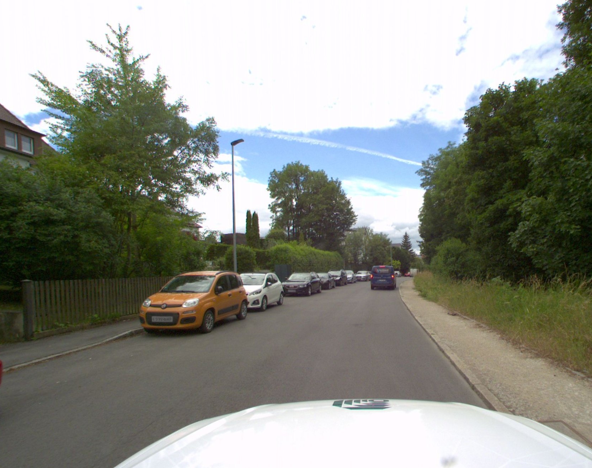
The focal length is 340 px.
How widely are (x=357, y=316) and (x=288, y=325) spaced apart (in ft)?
8.66

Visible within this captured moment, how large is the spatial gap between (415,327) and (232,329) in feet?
15.7

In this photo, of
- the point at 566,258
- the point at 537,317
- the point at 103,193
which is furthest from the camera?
the point at 103,193

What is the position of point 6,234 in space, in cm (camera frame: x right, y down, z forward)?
(-698, 8, 998)

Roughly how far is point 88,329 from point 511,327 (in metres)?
10.1

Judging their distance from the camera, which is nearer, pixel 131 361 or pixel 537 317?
pixel 537 317

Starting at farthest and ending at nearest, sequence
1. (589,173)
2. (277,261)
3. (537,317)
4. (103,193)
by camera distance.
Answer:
(277,261) > (103,193) > (589,173) > (537,317)

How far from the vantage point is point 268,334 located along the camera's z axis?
8.38 m

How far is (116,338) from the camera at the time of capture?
8470 mm

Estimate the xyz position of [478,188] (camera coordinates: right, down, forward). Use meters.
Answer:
(8.73, -2.18, 15.46)

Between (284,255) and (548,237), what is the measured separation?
21.3 meters

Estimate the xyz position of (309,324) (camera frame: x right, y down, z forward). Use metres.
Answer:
(0.45, 2.54, 9.72)

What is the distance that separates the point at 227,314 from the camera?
399 inches

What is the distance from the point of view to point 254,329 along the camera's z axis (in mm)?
9060

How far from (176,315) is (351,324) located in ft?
14.4

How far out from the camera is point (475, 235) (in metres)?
16.8

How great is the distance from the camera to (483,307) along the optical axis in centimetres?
789

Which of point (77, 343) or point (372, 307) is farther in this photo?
point (372, 307)

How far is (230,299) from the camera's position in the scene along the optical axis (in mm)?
10238

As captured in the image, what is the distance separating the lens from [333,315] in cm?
1130

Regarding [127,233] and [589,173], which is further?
[127,233]

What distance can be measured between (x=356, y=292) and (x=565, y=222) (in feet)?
53.2

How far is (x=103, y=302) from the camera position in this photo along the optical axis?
10591 millimetres
